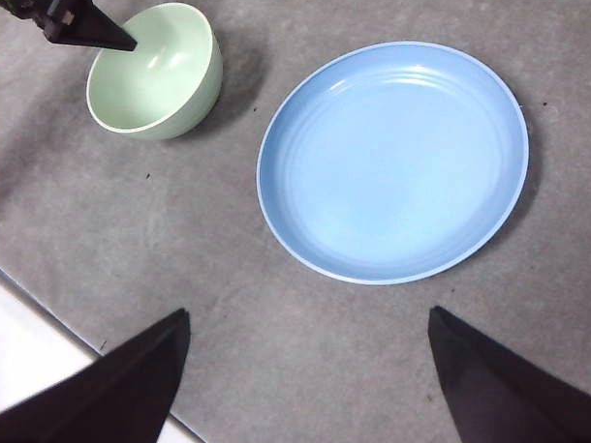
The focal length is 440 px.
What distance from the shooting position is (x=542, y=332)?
273 millimetres

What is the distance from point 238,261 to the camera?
0.363 metres

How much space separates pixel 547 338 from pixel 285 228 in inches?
7.52

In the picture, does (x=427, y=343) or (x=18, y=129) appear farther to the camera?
(x=18, y=129)

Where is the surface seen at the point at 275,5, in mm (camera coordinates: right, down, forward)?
(-20, -225, 454)

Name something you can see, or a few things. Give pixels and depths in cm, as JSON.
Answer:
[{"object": "bowl", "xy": [155, 73], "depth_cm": 45.7}, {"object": "plate", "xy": [392, 161], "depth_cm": 34.3}]

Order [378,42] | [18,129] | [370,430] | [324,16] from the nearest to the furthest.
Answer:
1. [370,430]
2. [378,42]
3. [324,16]
4. [18,129]

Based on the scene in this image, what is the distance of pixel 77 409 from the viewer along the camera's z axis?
76 mm

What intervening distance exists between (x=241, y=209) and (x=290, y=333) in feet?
0.382

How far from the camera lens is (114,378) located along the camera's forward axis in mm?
86

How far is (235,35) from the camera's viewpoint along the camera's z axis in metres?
0.457

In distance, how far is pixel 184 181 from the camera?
1.349 ft

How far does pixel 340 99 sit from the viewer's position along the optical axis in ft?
1.237

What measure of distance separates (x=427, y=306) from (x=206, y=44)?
12.41 inches

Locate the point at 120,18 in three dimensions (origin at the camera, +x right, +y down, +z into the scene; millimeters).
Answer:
(-210, -244, 531)

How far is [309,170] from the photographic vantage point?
364 millimetres

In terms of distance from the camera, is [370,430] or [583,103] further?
[583,103]

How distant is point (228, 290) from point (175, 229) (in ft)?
0.266
